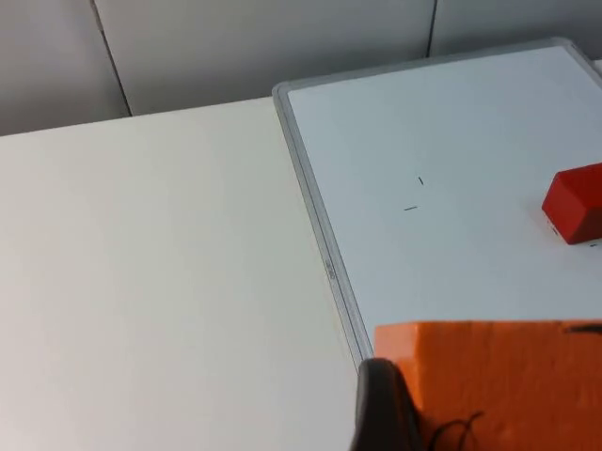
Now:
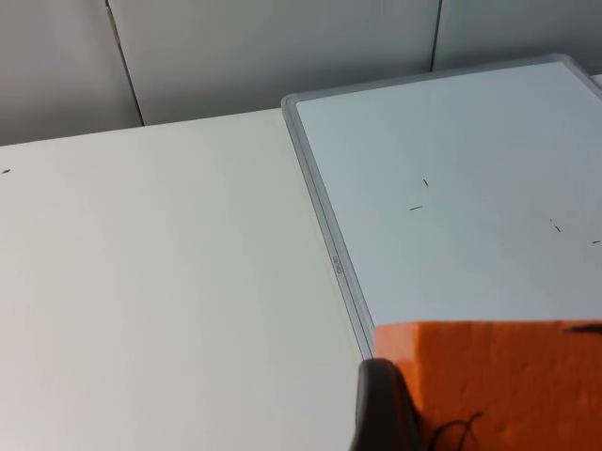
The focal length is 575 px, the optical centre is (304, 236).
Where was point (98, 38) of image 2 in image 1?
[80, 26]
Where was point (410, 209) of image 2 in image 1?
[405, 209]
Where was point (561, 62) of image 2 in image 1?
[562, 47]
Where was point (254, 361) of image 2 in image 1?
[245, 371]
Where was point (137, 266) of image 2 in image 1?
[126, 270]
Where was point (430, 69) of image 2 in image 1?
[427, 55]
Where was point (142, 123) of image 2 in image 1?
[129, 113]
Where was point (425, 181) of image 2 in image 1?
[420, 180]
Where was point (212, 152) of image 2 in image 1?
[201, 146]
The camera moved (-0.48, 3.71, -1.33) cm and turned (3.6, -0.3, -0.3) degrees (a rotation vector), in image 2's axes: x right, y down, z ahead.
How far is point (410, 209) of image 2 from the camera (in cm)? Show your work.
Same point in image 1: (405, 209)
Lens distortion: small
With the camera's turn undone = (405, 209) rotated by (-3.6, 0.3, 0.3) degrees = (408, 246)
Disparity in y = 246 - 209 = 37 px
Pixels from centre = 246 - 236 = 10 px
Depth = (focal length * move down - pixels from centre * move ahead) / disparity = (575 * 3.71 - 10 * (-1.33)) / 37 = (2133.25 - (-13.3)) / 37 = 2146.55 / 37 = 58.0 cm
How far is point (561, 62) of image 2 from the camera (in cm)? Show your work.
Same point in image 1: (562, 47)
Lens distortion: small
With the camera's turn undone = (562, 47) rotated by (-3.6, 0.3, 0.3) degrees = (562, 87)
Disparity in y = 87 - 62 = 25 px
Pixels from centre = 87 - 236 = -149 px
Depth = (focal length * move down - pixels from centre * move ahead) / disparity = (575 * 3.71 - (-149) * (-1.33)) / 25 = (2133.25 - 198.17) / 25 = 1935.08 / 25 = 77.4 cm
